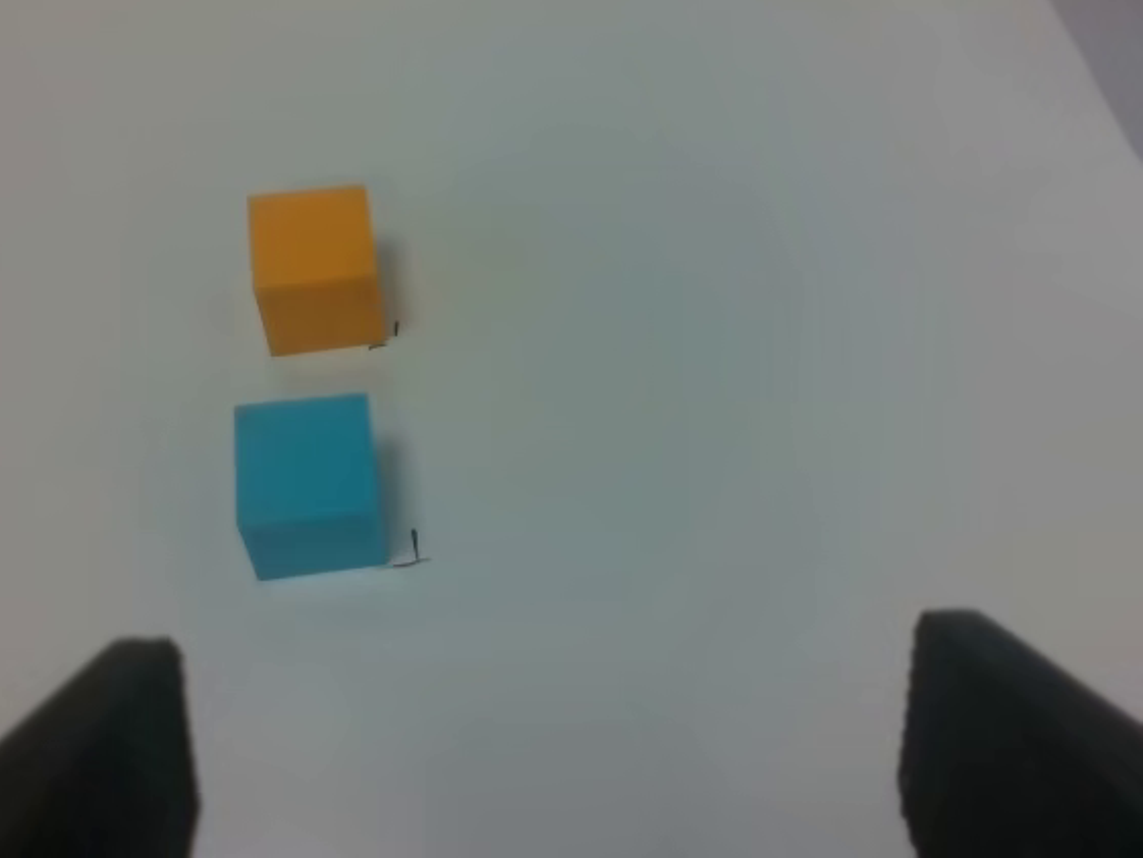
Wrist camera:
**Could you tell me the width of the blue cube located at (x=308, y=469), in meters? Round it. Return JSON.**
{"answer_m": 0.04}

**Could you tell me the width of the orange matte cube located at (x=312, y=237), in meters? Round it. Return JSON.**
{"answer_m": 0.04}

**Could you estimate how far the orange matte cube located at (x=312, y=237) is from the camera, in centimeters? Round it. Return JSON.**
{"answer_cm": 41}

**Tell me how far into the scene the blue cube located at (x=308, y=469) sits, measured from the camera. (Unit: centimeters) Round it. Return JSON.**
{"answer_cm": 36}

